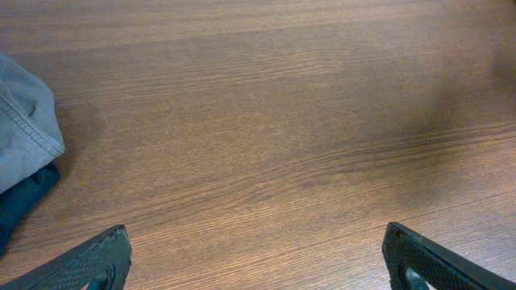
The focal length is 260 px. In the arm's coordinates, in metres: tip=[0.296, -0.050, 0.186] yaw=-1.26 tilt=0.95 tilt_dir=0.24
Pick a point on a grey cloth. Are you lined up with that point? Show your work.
Grey cloth: at (23, 132)
Spot straight below the gripper: (238, 267)
Offset right in the picture ~ -0.213 m
Offset up in the picture ~ 0.111 m
Picture right, in the arm's axes = (cos(yaw), sin(yaw)) = (cos(-1.26), sin(-1.26)) = (0.306, -0.952)
Picture up, in the arm's axes = (-sin(yaw), cos(yaw)) = (0.952, 0.306)
Move = offset right * picture right + offset up * picture up = -0.213 * (0.306, -0.952) + 0.111 * (0.952, 0.306) = (0.040, 0.237) m
Goal = tip + move = (0.296, -0.050) + (0.040, 0.237) = (0.336, 0.187) m
Distance to move = sqrt(0.040**2 + 0.237**2) = 0.240 m
Lined up (within 0.02 m)? 0.240 >= 0.02, so no
